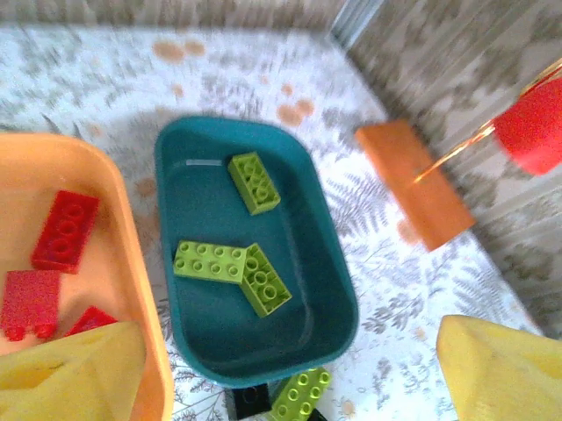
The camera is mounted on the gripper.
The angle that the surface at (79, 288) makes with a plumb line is 88°.
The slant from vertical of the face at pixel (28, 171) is 9°.
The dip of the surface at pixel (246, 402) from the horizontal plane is 10°.
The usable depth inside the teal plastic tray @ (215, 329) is 6.4 centimetres.
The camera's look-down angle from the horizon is 51°.
